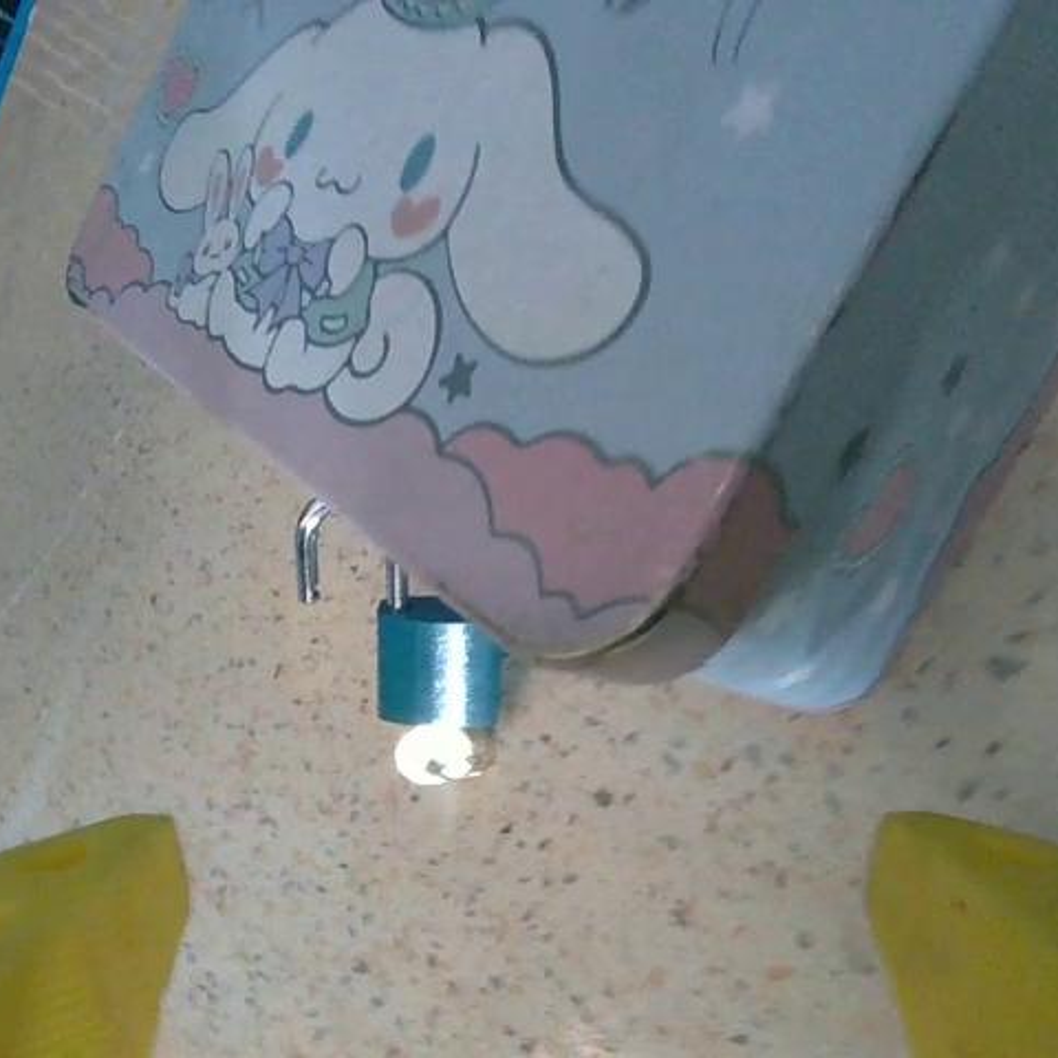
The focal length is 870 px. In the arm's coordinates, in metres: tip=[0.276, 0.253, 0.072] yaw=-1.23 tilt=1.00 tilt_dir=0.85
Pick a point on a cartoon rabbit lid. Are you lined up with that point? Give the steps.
Cartoon rabbit lid: at (505, 263)
Where the gripper would land if lowered straight down: (758, 861)
Offset right in the image ≈ 0.009 m (measured in the arm's xy plane; from this camera angle, the point appears left of the landing spot)
Offset up in the image ≈ 0.065 m
Image right, in the arm's axes = (cos(yaw), sin(yaw)) = (cos(-1.23), sin(-1.23)) = (0.334, -0.942)
Image up, in the arm's axes = (-sin(yaw), cos(yaw)) = (0.942, 0.334)
Move = offset right * image right + offset up * image up = 0.009 * (0.334, -0.942) + 0.065 * (0.942, 0.334) = (0.064, 0.013) m
Target = tip + move = (0.276, 0.253) + (0.064, 0.013) = (0.340, 0.266) m
Distance to move = sqrt(0.064^2 + 0.013^2) = 0.065 m
Lined up (within 0.02 m)? 0.065 >= 0.02, so no
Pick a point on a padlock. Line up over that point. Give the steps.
Padlock: at (437, 666)
Where the gripper would land if lowered straight down: (758, 861)
Offset right in the image ≈ -0.049 m
Offset up in the image ≈ 0.034 m
Image right, in the arm's axes = (cos(yaw), sin(yaw)) = (cos(-1.23), sin(-1.23)) = (0.334, -0.942)
Image up, in the arm's axes = (-sin(yaw), cos(yaw)) = (0.942, 0.334)
Move = offset right * image right + offset up * image up = -0.049 * (0.334, -0.942) + 0.034 * (0.942, 0.334) = (0.016, 0.058) m
Target = tip + move = (0.276, 0.253) + (0.016, 0.058) = (0.292, 0.311) m
Distance to move = sqrt(0.016^2 + 0.058^2) = 0.060 m
Lined up before moving (within 0.02 m)? 0.060 >= 0.02, so no
